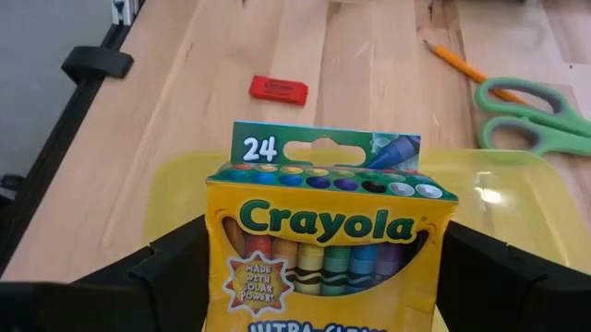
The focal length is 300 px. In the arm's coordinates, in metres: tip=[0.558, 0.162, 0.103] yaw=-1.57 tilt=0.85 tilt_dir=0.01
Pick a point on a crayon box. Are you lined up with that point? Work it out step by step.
Crayon box: at (328, 235)
Spot straight below the gripper: (320, 219)
Error right in the picture: about 0.001 m
Error up in the picture: about -0.011 m
Picture right, in the arm's axes = (cos(yaw), sin(yaw)) = (cos(-1.57), sin(-1.57)) = (0.001, -1.000)
Picture up, in the arm's axes = (-sin(yaw), cos(yaw)) = (1.000, 0.001)
Move = error right * picture right + error up * picture up = 0.001 * (0.001, -1.000) + (-0.011) * (1.000, 0.001) = (-0.011, -0.001) m
Goal = tip + move = (0.558, 0.162) + (-0.011, -0.001) = (0.547, 0.161) m
Distance to move = sqrt((-0.011)^2 + (-0.001)^2) = 0.011 m
Lined up (within 0.02 m)? 0.011 < 0.02, so yes
